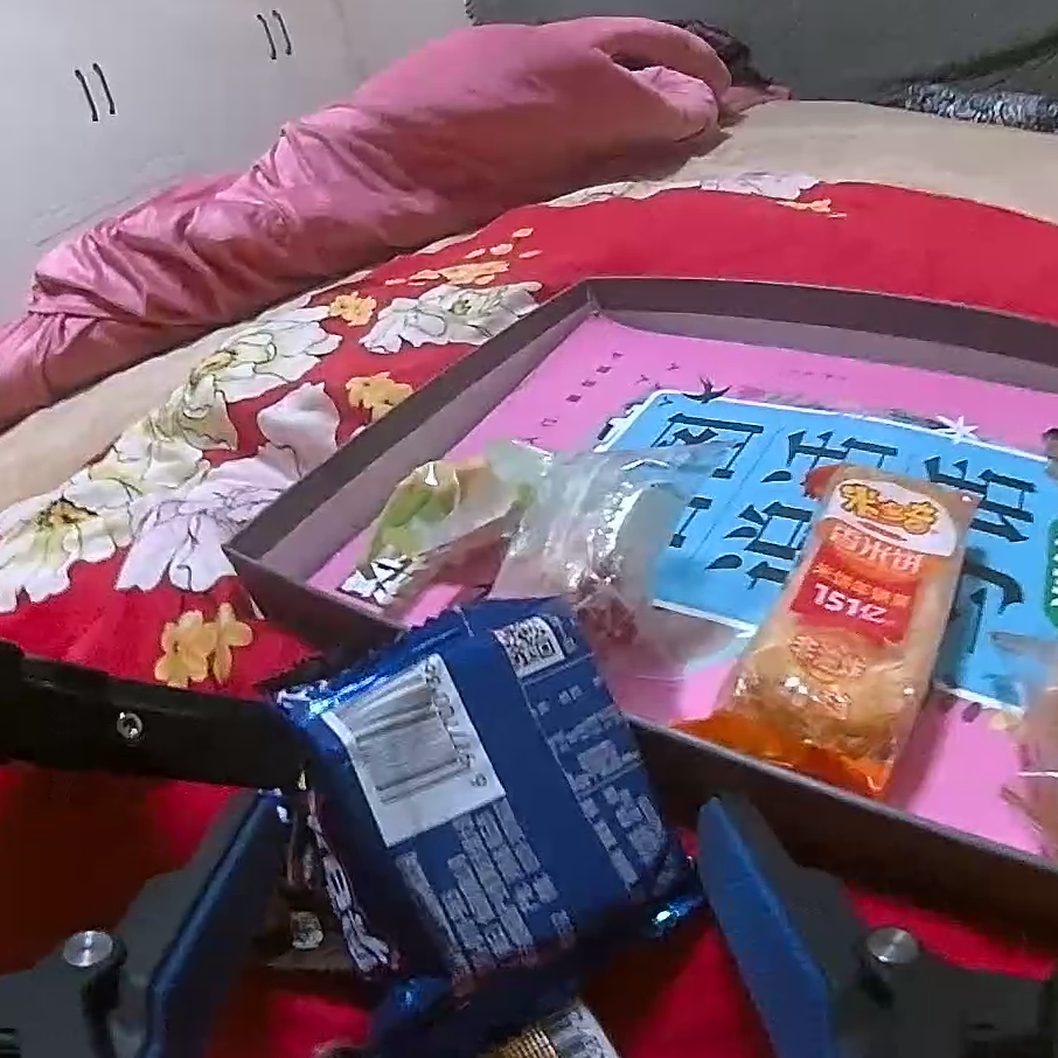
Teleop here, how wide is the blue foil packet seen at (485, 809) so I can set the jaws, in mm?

I'd estimate 56 mm.

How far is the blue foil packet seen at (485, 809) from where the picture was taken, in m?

Roughly 0.107 m from the viewpoint.

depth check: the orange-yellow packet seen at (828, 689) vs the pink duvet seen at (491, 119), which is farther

The pink duvet, it's more distant.

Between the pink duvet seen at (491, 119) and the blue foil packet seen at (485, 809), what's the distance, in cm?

Looks like 77.2 cm.

